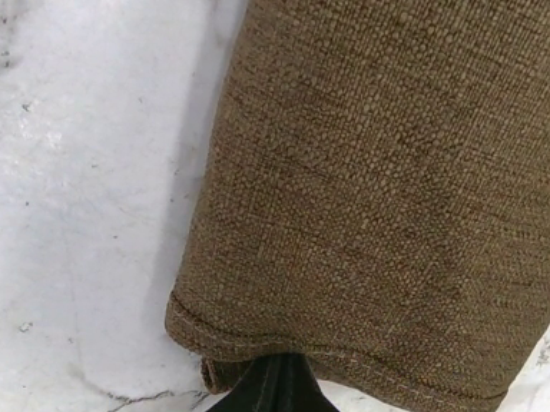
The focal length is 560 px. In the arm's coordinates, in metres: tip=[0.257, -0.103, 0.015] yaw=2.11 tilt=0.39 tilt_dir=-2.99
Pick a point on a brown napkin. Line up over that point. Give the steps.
Brown napkin: pixel (444, 110)
Going straight down, the gripper lands at: (281, 352)
Error right in the image ≈ 0.029 m
Error up in the image ≈ 0.068 m
Image right, in the arm's axes = (cos(yaw), sin(yaw)) = (cos(2.11), sin(2.11)) = (-0.513, 0.858)
Image up, in the arm's axes = (-sin(yaw), cos(yaw)) = (-0.858, -0.513)
Move = error right × image right + error up × image up = 0.029 × (-0.513, 0.858) + 0.068 × (-0.858, -0.513) = (-0.073, -0.010) m
Goal = tip + move = (0.257, -0.103) + (-0.073, -0.010) = (0.184, -0.113) m
Distance to move = √((-0.073)² + (-0.010)²) = 0.074 m
Already lined up (within 0.02 m)? 0.074 ≥ 0.02, so no
